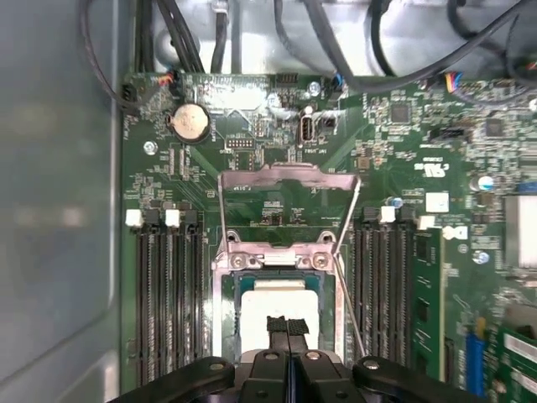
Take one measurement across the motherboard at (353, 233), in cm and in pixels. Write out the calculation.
True size ≈ 23.3 cm
Opposite edges: (123, 231), (527, 235)
Size in the image = sqrt((527 - 123)^2 + (235 - 231)^2) = 404 px
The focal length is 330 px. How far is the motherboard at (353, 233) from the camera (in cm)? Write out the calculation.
Depth = focal length * true size / size in the image = 330 * 23.3 / 404 = 19.0 cm
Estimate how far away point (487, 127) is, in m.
0.199
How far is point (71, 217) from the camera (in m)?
0.145
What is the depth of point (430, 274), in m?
0.173
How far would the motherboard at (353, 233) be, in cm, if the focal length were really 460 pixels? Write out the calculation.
Depth = focal length * true size / size in the image = 460 * 23.3 / 404 = 26.5 cm
